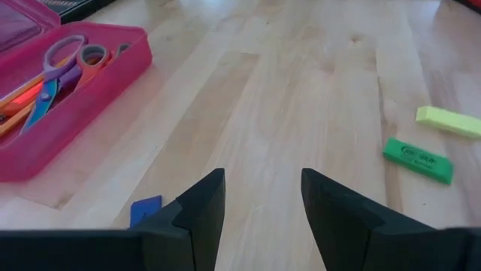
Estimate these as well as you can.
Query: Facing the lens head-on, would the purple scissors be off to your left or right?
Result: right
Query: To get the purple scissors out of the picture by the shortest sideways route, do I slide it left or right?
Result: left
